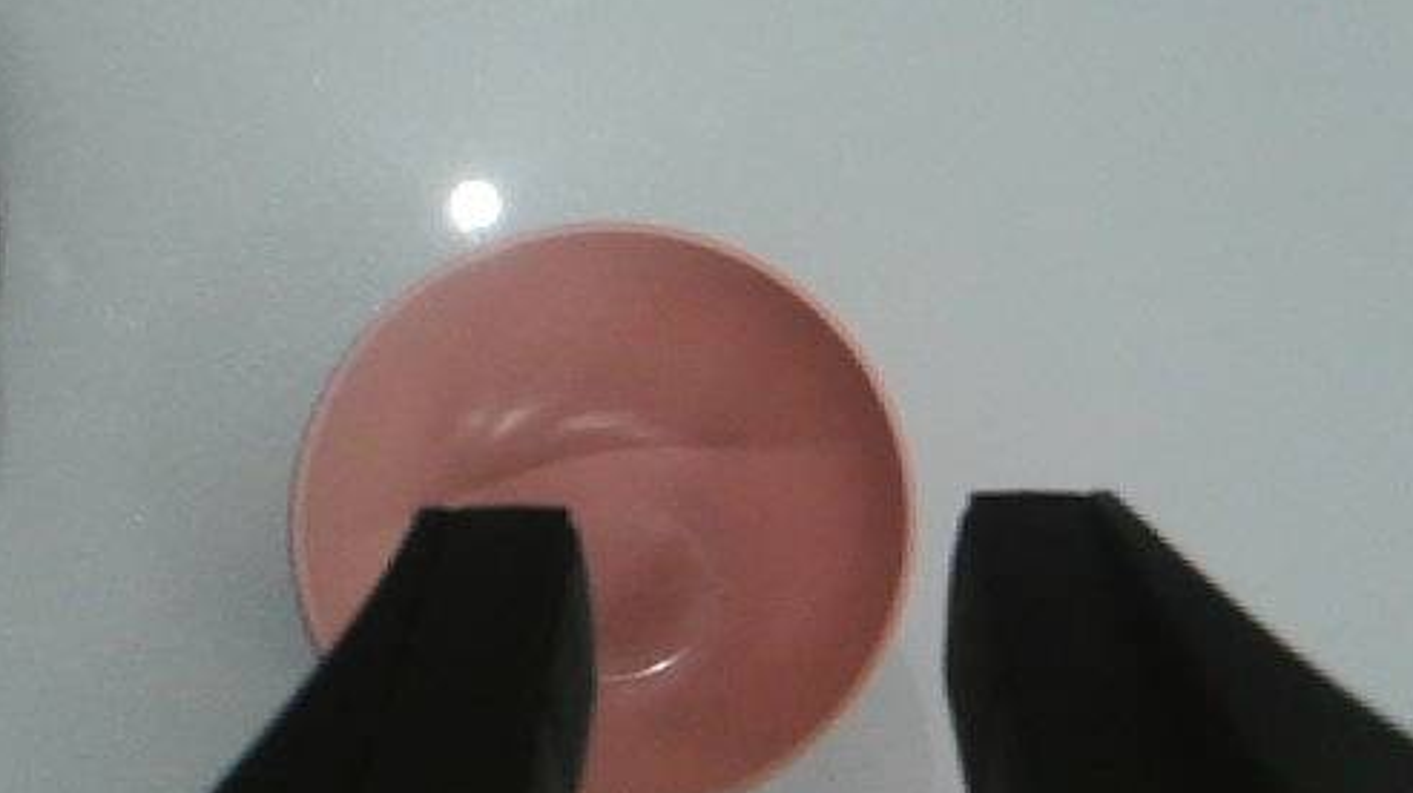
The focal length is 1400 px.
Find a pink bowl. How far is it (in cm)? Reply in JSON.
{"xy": [621, 374], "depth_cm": 36.8}
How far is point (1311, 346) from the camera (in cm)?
42.3
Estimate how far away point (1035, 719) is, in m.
0.087
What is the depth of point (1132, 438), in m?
0.401
